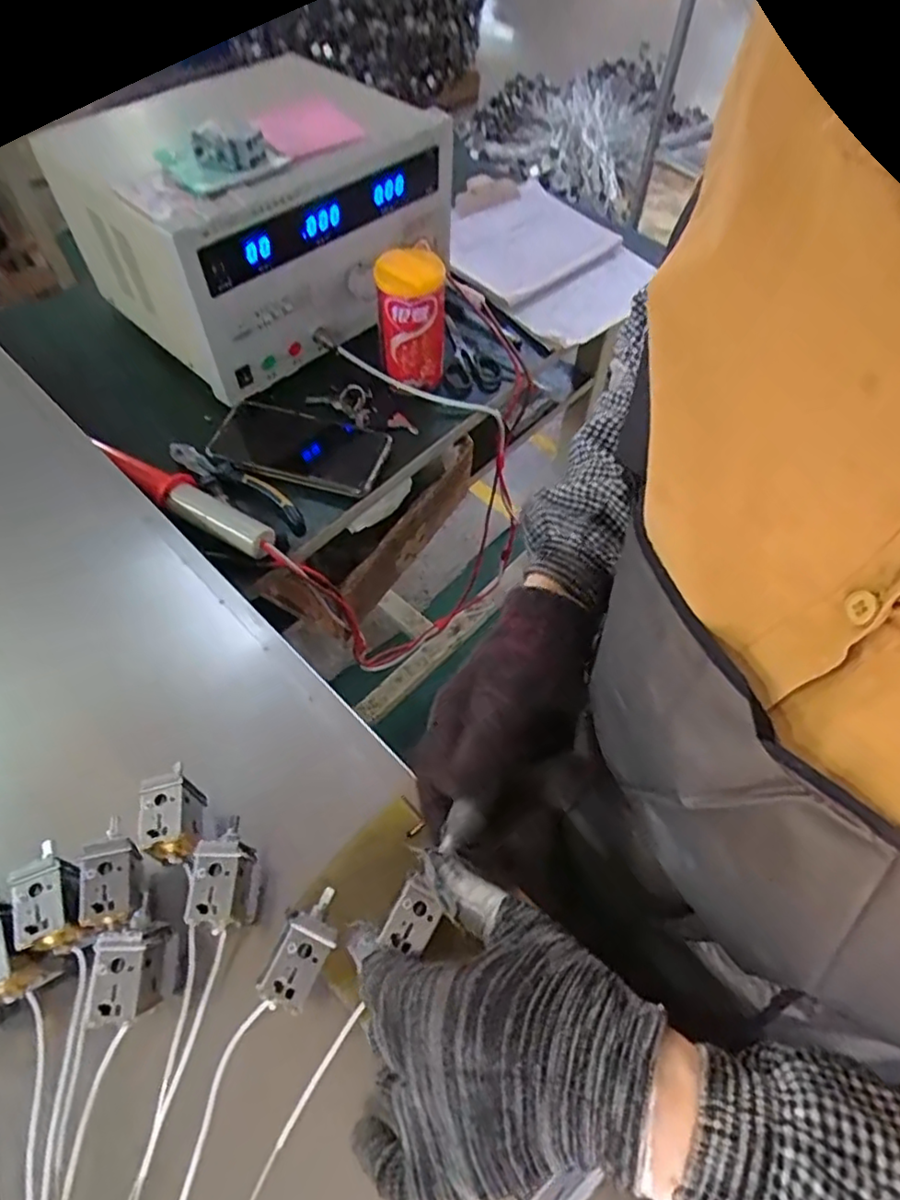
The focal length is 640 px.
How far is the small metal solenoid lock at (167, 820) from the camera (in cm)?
35.0
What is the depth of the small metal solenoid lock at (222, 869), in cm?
33.5
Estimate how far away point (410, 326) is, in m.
0.600
